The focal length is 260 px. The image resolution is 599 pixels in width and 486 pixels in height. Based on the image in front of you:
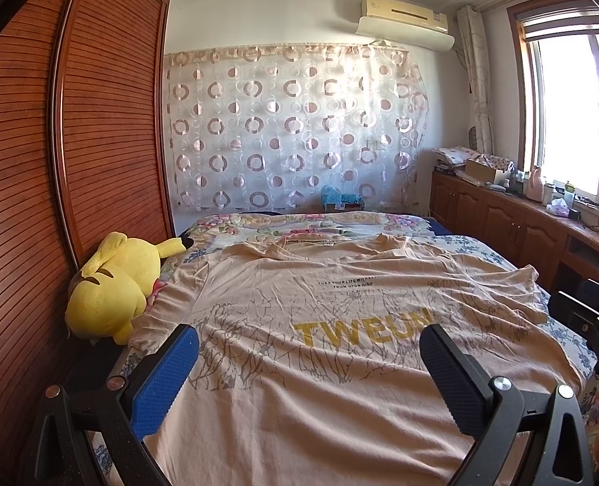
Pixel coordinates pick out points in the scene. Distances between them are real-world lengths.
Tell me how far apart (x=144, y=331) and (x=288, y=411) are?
0.214 meters

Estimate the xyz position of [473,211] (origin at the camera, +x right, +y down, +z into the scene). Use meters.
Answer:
(1.266, -0.246, 1.620)

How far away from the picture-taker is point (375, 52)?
5.675 ft

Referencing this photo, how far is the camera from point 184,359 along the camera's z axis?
94 millimetres

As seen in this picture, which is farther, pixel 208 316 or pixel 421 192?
pixel 421 192

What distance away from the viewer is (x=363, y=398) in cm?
21.0

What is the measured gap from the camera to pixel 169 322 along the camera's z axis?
31.1cm

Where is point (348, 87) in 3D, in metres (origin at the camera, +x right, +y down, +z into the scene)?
(0.390, -1.268, 1.864)

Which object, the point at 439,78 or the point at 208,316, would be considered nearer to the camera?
the point at 208,316

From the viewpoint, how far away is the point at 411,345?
27.0cm

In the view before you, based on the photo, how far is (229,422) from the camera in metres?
0.188

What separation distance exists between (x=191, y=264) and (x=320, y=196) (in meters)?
1.815

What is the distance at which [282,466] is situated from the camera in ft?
0.490

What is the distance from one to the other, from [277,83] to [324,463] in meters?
2.226

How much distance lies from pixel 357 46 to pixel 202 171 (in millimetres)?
1675

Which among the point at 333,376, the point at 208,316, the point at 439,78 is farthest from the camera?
the point at 439,78

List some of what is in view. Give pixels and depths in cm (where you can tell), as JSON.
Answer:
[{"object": "bed", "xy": [456, 247], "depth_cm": 49.7}, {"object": "T-shirt", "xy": [315, 378], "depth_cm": 23.8}, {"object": "slatted wooden wardrobe", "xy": [58, 181]}, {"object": "plush toy", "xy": [109, 288], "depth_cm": 54.5}]

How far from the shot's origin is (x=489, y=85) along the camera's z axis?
150.5cm
